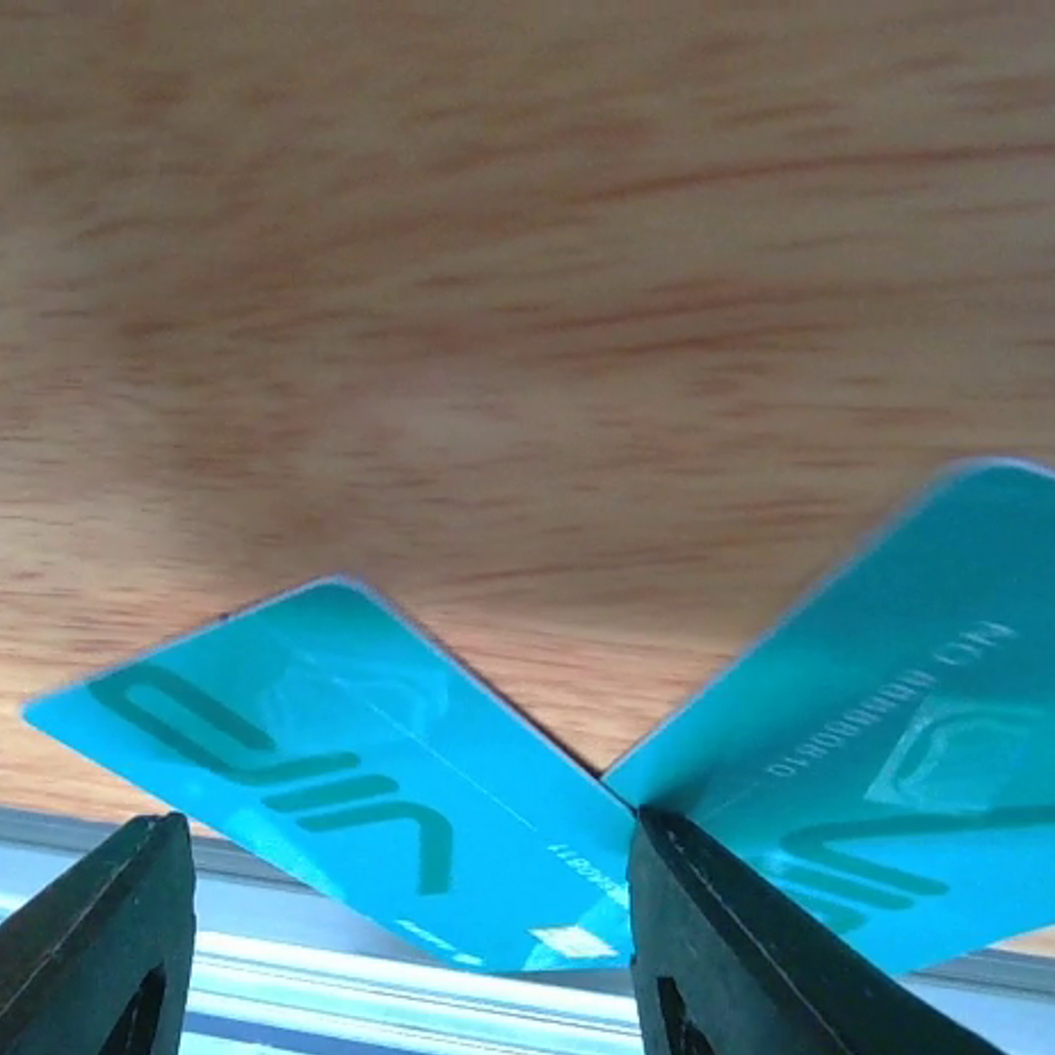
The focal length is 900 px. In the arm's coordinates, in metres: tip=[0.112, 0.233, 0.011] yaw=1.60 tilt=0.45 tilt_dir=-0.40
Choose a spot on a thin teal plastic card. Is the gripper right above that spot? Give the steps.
Thin teal plastic card: at (307, 725)
Where the gripper would land: (423, 794)
Gap right in the image ~ -0.012 m
Gap up in the image ~ 0.012 m
Image right, in the arm's axes = (cos(yaw), sin(yaw)) = (cos(1.60), sin(1.60)) = (-0.029, 1.000)
Image up, in the arm's axes = (-sin(yaw), cos(yaw)) = (-1.000, -0.029)
Move = gap right * image right + gap up * image up = -0.012 * (-0.029, 1.000) + 0.012 * (-1.000, -0.029) = (-0.012, -0.012) m
New position = tip + move = (0.112, 0.233) + (-0.012, -0.012) = (0.100, 0.221) m
Length of the move = sqrt((-0.012)**2 + (-0.012)**2) = 0.017 m
Lined up (within 0.02 m)? 0.017 < 0.02, so yes
